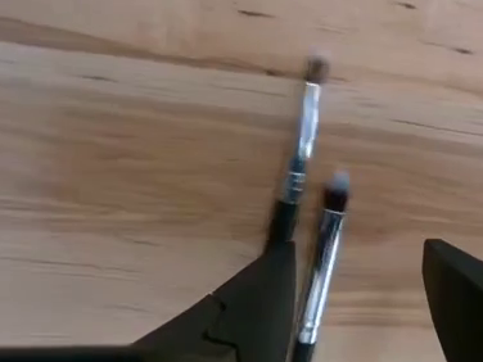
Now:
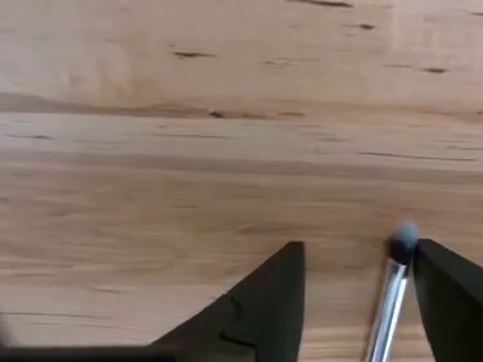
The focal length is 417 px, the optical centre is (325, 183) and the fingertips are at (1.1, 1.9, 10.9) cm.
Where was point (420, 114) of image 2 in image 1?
[447, 89]
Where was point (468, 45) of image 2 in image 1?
out of view
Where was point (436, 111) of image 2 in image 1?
[460, 87]
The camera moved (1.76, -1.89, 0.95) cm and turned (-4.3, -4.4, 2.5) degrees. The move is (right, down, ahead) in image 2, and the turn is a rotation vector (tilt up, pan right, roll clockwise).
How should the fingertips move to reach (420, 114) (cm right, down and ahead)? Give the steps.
Same point in image 1: (447, 89)
Lens distortion: small
With the camera's turn undone = (447, 89) rotated by (4.3, 4.4, -2.5) degrees = (480, 46)
Disparity in y = 46 − 114 = -68 px
Pixels from centre = 46 − 183 = -137 px
Depth = (focal length × move down − pixels from centre × move ahead) / disparity = (417 × (-1.89) − (-137) × 0.95) / (-68) = (-788.13 − (-130.15)) / (-68) = -657.98 / (-68) = 9.7 cm
Right of the camera = (x − centre x) × depth / focal length = (420 − 325) × 9.7 / 417 = 2.2 cm
Down from the camera = (y − centre y) × depth / focal length = (114 − 183) × 9.7 / 417 = -1.6 cm
From the fingertips = (right, down, depth) − fingertips = (2.2, -1.6, 9.7) − (1.1, 1.9, 10.9) = (1.1, -3.5, -1.2) cm
Would closing now pinch that exact spot? no
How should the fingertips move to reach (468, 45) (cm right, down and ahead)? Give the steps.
Same point in image 1: out of view, so can't triangulate
Estimated depth ≈ 9.1 cm
Right of the camera = (x − centre x) × depth / focal length = (468 − 325) × 9.1 / 417 = 3.1 cm
Down from the camera = (y − centre y) × depth / focal length = (45 − 183) × 9.1 / 417 = -3.0 cm
From the fingertips = (right, down, depth) − fingertips = (3.1, -3.0, 9.1) − (1.1, 1.9, 10.9) = (2.0, -4.9, -1.8) cm
Would closing now pinch that exact spot? no
